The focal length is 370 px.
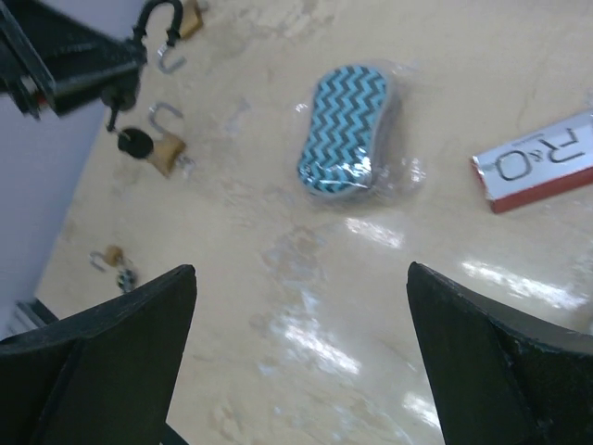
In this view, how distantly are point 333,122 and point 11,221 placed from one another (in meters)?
0.646

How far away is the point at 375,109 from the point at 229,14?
0.378 meters

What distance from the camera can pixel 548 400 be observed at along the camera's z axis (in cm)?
6.3

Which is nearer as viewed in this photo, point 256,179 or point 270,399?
point 270,399

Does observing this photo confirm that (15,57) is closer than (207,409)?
Yes

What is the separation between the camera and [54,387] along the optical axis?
0.065 metres

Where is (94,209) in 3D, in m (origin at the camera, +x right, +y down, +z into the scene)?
(-0.388, -0.034, 0.672)

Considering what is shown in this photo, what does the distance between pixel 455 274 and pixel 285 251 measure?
0.650 ft

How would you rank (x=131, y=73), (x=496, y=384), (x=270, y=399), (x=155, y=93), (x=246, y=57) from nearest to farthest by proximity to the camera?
(x=496, y=384) < (x=131, y=73) < (x=270, y=399) < (x=246, y=57) < (x=155, y=93)

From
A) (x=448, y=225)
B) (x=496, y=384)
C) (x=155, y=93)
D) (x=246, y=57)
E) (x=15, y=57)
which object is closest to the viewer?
(x=496, y=384)

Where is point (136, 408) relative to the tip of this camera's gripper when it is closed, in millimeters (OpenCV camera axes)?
(-44, 31, -52)

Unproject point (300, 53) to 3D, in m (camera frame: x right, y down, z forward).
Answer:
(-0.004, -0.244, 0.507)

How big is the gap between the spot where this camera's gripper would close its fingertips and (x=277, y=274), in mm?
309

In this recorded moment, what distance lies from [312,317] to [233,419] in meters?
0.167

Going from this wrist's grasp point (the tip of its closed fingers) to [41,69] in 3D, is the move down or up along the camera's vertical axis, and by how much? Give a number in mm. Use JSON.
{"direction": "up", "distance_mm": 132}

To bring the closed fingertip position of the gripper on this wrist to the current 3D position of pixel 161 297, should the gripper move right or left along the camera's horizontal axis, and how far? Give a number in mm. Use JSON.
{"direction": "left", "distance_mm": 43}

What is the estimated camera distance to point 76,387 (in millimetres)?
71

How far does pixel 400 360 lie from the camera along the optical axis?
0.365 m

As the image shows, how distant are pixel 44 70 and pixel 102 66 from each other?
4.2 cm

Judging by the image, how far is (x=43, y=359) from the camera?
0.062 meters

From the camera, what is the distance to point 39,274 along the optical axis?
73.9 cm

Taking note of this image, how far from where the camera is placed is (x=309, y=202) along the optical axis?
17.82 inches

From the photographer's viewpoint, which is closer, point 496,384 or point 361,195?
point 496,384

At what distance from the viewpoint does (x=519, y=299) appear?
0.326 meters

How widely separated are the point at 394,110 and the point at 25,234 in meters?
0.714

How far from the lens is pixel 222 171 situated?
1.751 ft

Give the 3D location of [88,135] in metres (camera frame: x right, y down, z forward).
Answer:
(-0.429, -0.184, 0.719)
